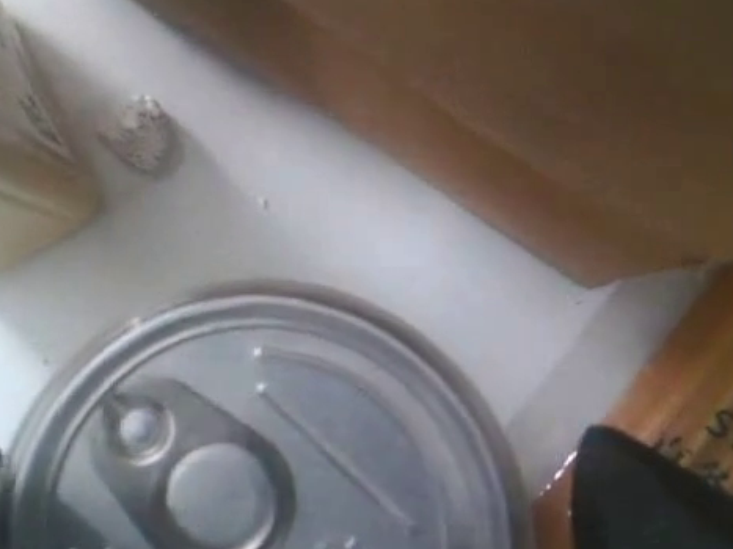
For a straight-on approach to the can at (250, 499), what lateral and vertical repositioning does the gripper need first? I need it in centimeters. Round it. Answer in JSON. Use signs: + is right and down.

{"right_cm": 0, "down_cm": -1}

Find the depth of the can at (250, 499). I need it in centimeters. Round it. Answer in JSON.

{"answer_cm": 10}

